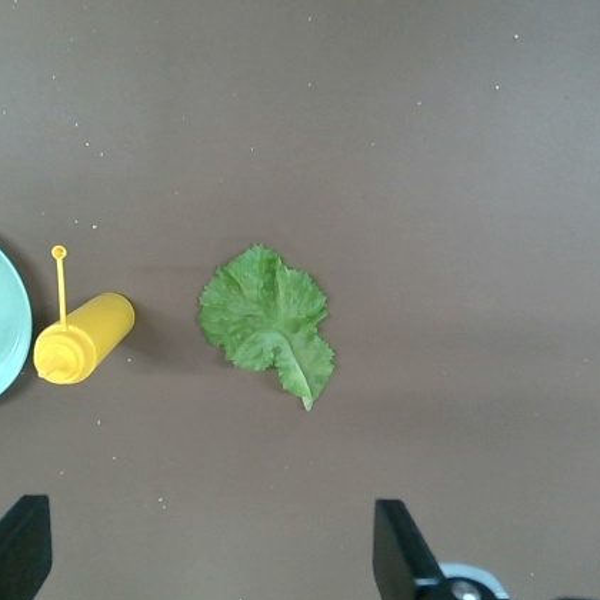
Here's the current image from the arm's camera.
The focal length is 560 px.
Lining up the fingers on the lettuce at (267,322) means moving them 1 inch to the right and 0 inches up.
Only counting the approach direction, the lettuce at (267,322) is forward of the fingertip plane by 15 inches.
